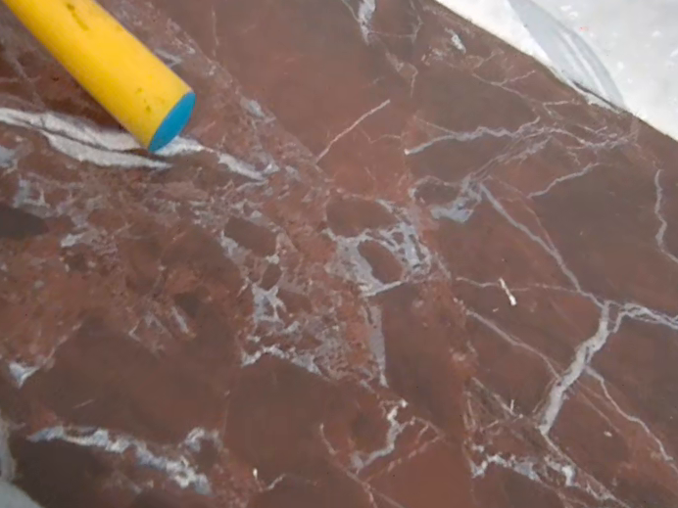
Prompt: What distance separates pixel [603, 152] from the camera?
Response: 38.4cm

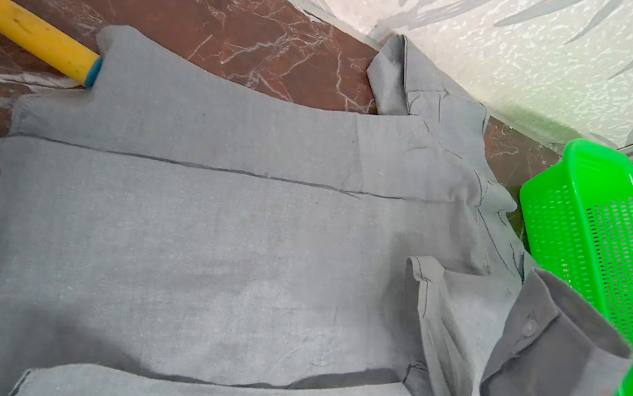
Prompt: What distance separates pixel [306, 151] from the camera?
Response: 37.3cm

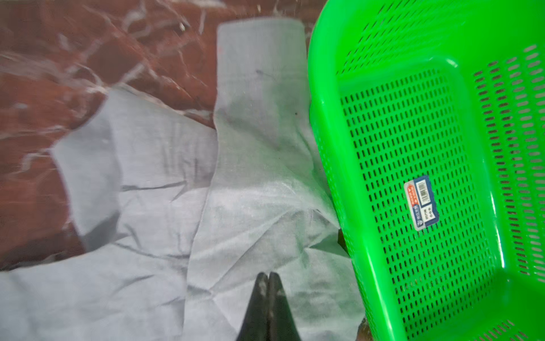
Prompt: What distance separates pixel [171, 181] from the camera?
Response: 15.6cm

